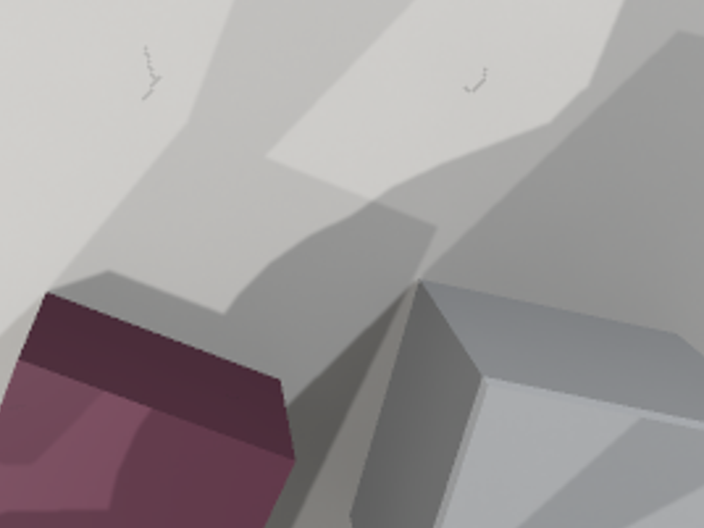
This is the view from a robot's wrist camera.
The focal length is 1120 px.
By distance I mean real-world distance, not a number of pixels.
What is the direct line distance between the point at (518, 426) and the point at (224, 355)? No need to be exact. 2 inches
Distance from the point at (692, 361) to the point at (285, 232)? No need to be exact. 2 inches
How much distance separates the camera from the point at (224, 355)? No need to be exact. 6 inches
The point at (529, 316) — depth? No need to be exact. 6 inches
